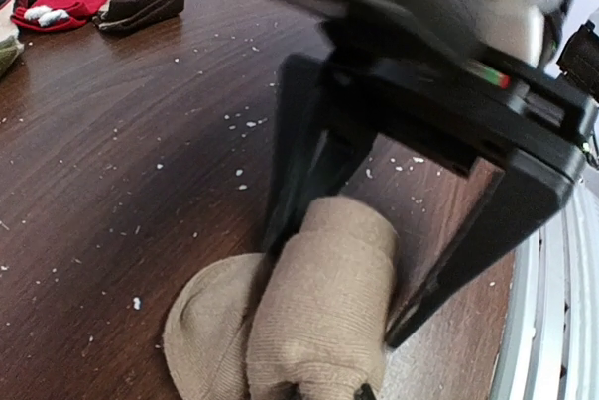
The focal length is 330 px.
- Would you agree or disagree that, from the camera's view, the red sock at pixel [73, 7] is not on the gripper's right?
- agree
- If the robot exchanged the positions of the red sock at pixel [73, 7] and the tan-brown sock at pixel [315, 337], would the red sock at pixel [73, 7] appear on the left or right of the tan-brown sock at pixel [315, 337]?
- right
- Imagine walking toward the camera from a point far beyond both objects along its line of sight. Which would you reach second, the red sock at pixel [73, 7] or the tan-brown sock at pixel [315, 337]?
- the tan-brown sock
